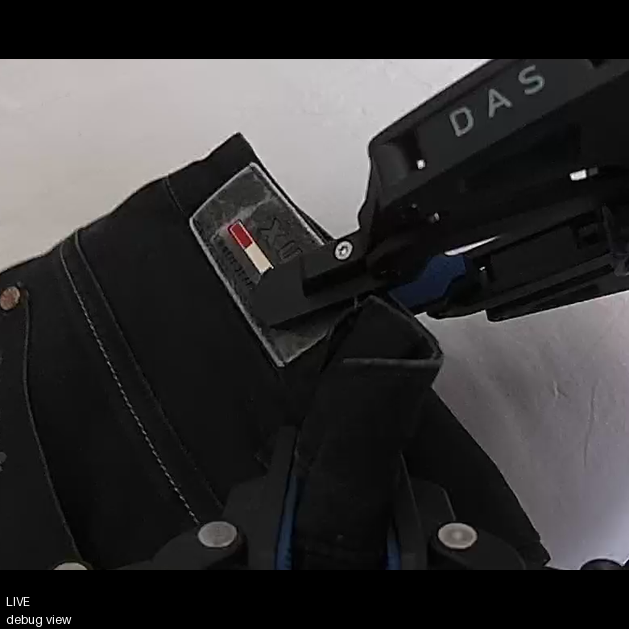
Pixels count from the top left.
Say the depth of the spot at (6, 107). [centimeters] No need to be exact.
The spot at (6, 107) sits about 49 cm away.
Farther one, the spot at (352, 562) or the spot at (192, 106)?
The spot at (192, 106), it's more distant.
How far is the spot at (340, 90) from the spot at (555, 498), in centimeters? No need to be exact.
Looks like 33 cm.
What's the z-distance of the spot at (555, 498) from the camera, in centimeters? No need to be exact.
The camera is 17 cm from the spot at (555, 498).
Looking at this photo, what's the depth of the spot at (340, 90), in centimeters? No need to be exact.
37 cm or so.
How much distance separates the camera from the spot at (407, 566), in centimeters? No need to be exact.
Looks like 7 cm.
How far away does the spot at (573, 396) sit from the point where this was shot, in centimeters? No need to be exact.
19 cm or so.
